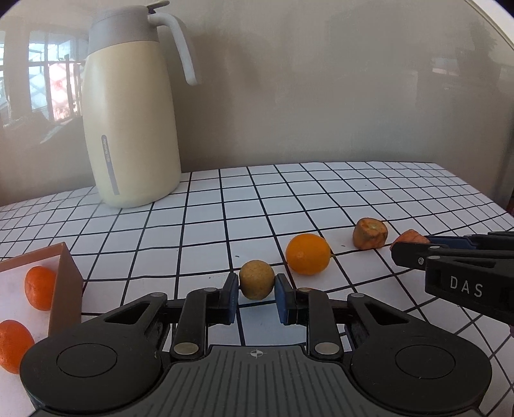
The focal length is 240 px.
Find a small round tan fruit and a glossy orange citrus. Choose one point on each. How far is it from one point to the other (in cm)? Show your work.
Small round tan fruit: at (256, 274), depth: about 14.3 cm
Glossy orange citrus: at (307, 252), depth: about 18.2 cm
Difference in the image plane: about 4.0 cm
Depth difference = 18.2 - 14.3 = 3.9 cm
Straight-line distance = sqrt(difference in the image plane^2 + depth difference^2) = sqrt(4.0^2 + 3.9^2) = 5.6 cm
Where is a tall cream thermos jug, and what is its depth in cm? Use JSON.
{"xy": [127, 102], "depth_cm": 22.5}
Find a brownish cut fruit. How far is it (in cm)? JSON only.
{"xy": [370, 232], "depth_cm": 20.7}
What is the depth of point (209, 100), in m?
0.360
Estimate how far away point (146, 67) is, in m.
0.221
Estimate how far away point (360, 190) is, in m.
0.328
